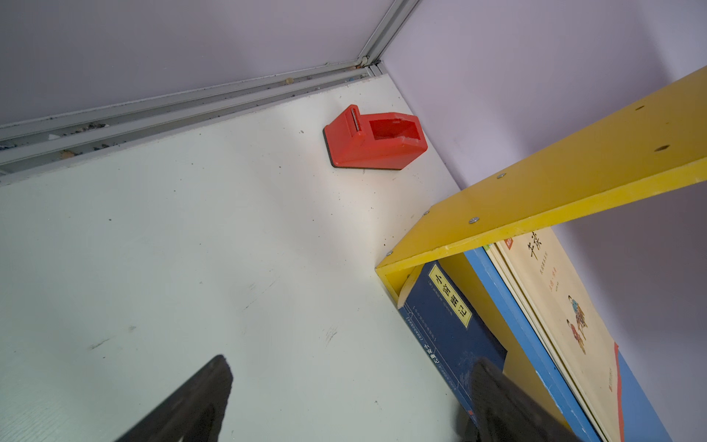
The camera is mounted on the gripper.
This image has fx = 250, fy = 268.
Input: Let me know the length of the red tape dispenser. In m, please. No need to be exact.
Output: 0.16 meters
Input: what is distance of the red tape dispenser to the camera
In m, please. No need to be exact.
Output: 0.32 meters
